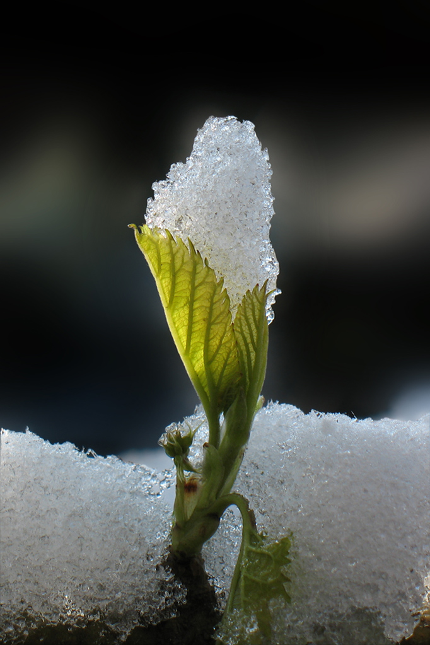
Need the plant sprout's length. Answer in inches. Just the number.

2.5

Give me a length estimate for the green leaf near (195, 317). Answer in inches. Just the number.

1.1

